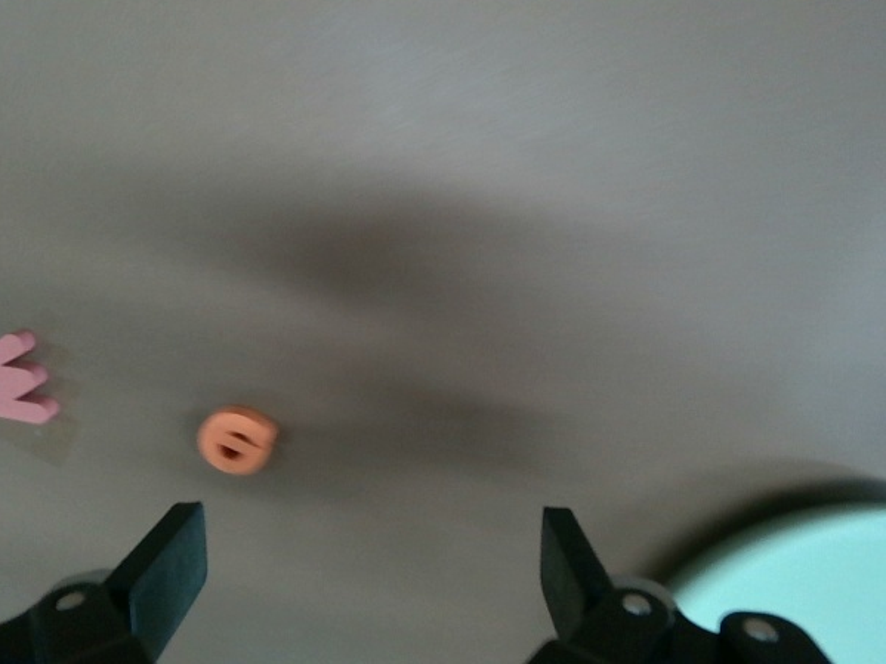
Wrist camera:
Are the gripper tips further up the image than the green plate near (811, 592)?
Yes
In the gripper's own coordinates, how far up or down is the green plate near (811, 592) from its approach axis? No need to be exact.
Down by 6 centimeters
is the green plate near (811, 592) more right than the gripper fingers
Yes
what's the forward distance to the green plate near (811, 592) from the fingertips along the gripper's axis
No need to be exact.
~6 centimeters
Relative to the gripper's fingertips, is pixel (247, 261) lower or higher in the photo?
Higher
